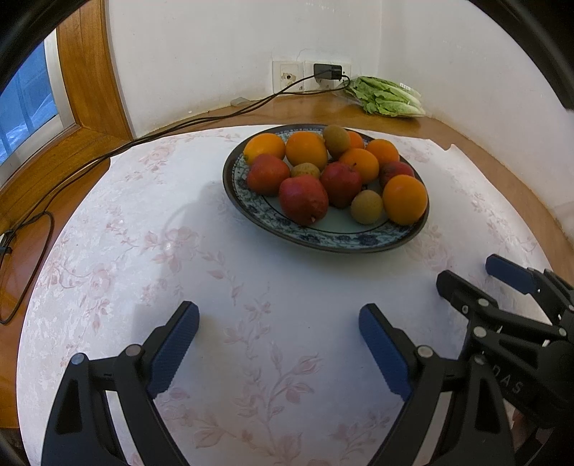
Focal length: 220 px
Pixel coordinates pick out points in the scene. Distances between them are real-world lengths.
I'm wondering how far the point at [159, 282] is from the point at [335, 236]. 0.119m
How far does the camera sit from the point at [375, 284]? 0.127m
How far from the camera would you say the point at [159, 282] is? 0.126m
